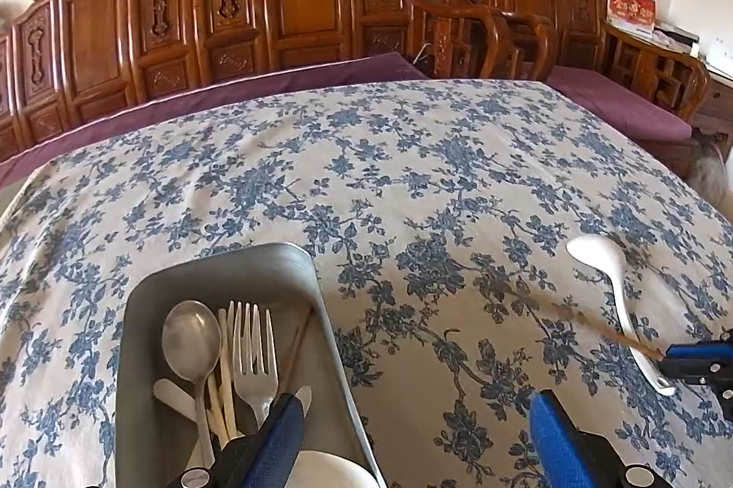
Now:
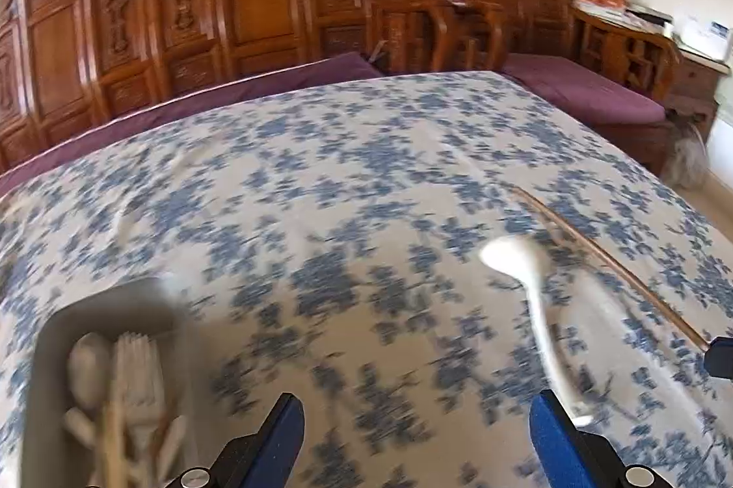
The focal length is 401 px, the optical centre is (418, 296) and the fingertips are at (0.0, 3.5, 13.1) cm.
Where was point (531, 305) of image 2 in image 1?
[614, 296]
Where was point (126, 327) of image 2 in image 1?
[232, 295]
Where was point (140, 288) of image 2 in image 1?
[254, 255]
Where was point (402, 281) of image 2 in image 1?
[502, 269]
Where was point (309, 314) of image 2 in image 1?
[421, 293]
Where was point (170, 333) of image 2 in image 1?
[279, 304]
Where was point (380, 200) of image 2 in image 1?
[467, 194]
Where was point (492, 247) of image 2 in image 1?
[578, 243]
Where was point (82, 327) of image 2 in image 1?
[178, 294]
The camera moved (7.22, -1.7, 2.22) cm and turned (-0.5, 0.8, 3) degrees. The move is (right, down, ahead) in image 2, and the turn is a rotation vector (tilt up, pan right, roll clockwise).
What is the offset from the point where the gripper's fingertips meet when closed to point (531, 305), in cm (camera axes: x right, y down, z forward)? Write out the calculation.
In image 1: (614, 296)
Lens distortion: too large to triangulate
Depth by eye: about 27.0 cm
Right of the camera: about 7.8 cm
Down from the camera: about 0.6 cm
From the fingertips = (right, down, depth) - fingertips = (7.8, 0.6, 27.0) - (0.0, 3.5, 13.1) = (7.8, -2.9, 13.9) cm
Between the fingers? no
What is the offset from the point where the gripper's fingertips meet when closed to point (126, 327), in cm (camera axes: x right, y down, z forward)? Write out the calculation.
In image 1: (232, 295)
Lens distortion: too large to triangulate
Depth by eye: about 21.9 cm
Right of the camera: about -19.8 cm
Down from the camera: about 2.1 cm
From the fingertips = (right, down, depth) - fingertips = (-19.8, 2.1, 21.9) - (0.0, 3.5, 13.1) = (-19.8, -1.4, 8.8) cm
Between the fingers? no
